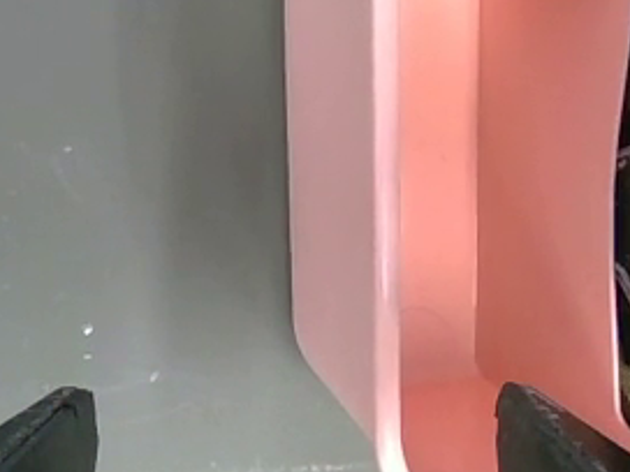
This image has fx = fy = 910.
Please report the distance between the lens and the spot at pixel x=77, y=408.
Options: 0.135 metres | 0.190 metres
0.135 metres
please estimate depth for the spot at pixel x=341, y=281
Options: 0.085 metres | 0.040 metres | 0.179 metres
0.179 metres
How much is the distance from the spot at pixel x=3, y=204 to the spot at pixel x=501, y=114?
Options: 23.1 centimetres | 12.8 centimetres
12.8 centimetres
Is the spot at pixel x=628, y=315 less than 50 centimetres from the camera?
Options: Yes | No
Yes
